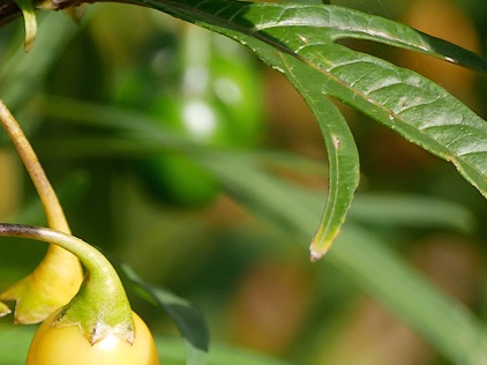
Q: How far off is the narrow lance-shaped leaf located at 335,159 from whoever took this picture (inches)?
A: 7.3 in
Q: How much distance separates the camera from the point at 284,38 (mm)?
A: 198 mm
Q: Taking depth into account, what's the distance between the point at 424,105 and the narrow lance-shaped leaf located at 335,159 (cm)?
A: 1.4 cm
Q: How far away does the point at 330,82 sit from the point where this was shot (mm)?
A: 194 mm
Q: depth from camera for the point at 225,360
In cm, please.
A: 30.8 cm
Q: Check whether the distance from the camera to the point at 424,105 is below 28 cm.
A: Yes
